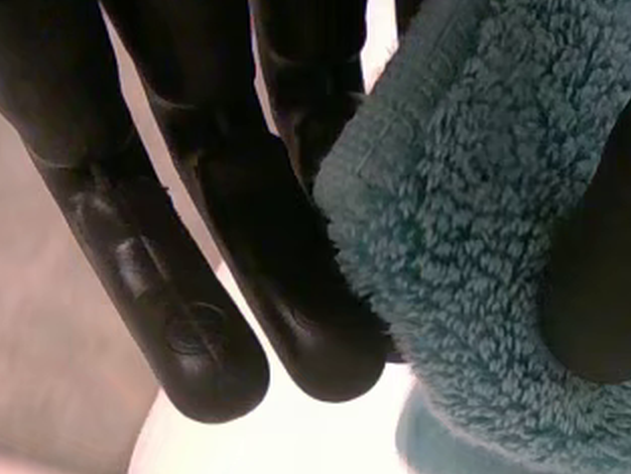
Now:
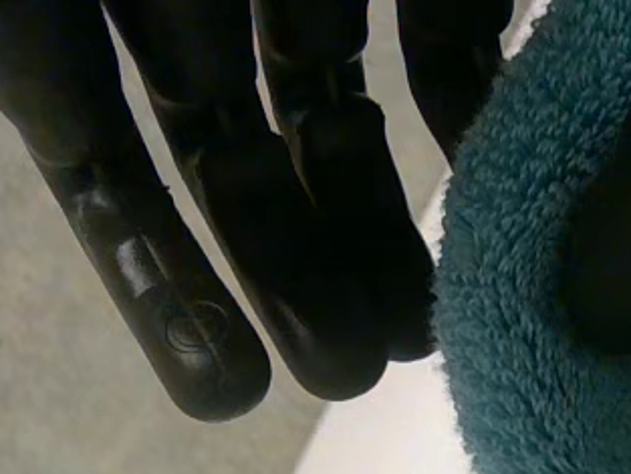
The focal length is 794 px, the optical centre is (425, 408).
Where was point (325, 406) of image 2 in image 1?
hidden
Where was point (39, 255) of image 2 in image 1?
out of view
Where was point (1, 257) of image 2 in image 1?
out of view
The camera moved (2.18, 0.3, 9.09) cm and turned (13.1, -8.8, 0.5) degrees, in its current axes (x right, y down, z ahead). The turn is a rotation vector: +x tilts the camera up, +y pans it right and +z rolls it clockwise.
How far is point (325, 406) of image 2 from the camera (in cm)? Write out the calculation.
In image 1: hidden, so can't triangulate
Depth ≈ 59.0 cm
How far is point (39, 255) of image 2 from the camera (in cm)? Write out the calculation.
In image 1: out of view, so can't triangulate
Depth ≈ 51.3 cm
